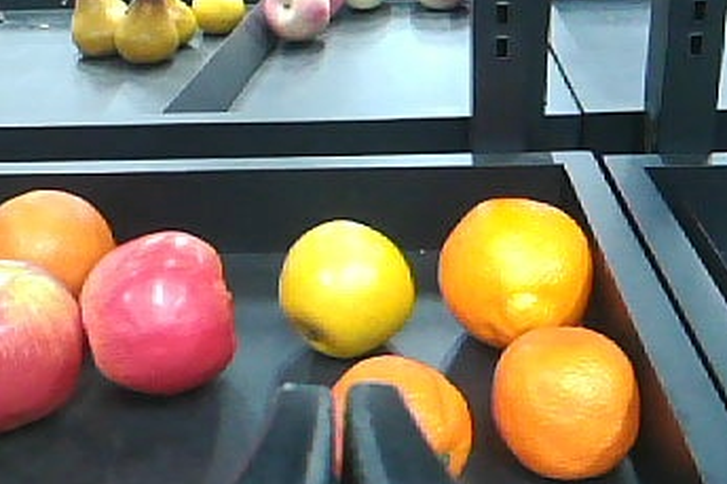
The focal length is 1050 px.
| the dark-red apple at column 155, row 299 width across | 3.1 inches |
